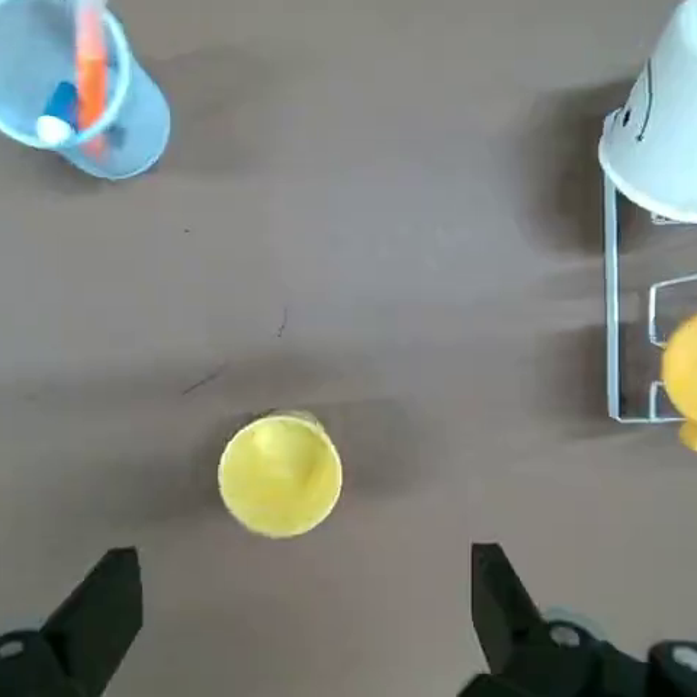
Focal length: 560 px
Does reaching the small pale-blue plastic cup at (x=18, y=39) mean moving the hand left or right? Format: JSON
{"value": "left"}

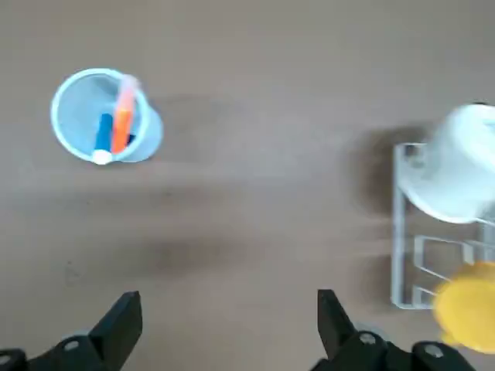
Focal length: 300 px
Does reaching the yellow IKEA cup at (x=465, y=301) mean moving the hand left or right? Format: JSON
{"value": "right"}

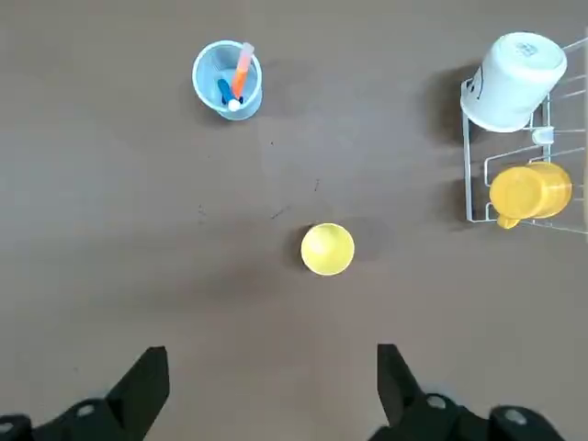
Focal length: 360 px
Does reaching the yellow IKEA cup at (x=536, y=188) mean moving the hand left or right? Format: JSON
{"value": "right"}

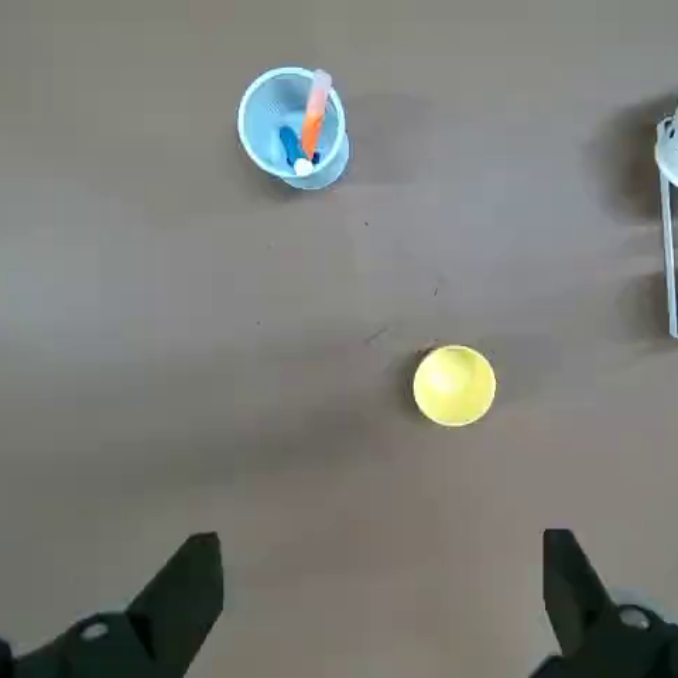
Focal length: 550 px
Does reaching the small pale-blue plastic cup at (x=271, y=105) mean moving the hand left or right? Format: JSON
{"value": "left"}

